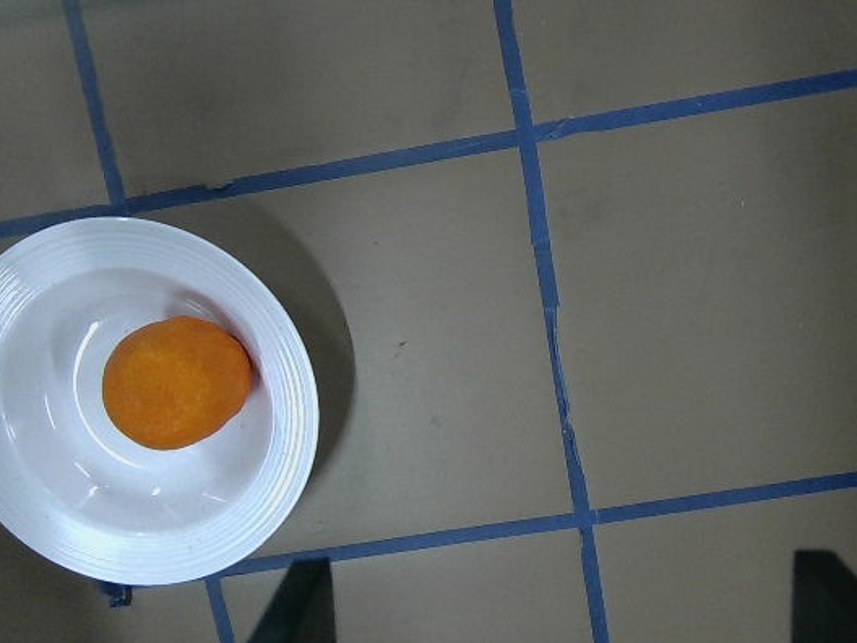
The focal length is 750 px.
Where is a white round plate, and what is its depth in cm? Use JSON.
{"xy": [120, 510], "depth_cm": 46.4}
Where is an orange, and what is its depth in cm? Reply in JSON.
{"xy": [179, 375], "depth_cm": 39.4}
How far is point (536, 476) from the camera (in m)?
0.47
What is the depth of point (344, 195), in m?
0.45
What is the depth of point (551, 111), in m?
0.43
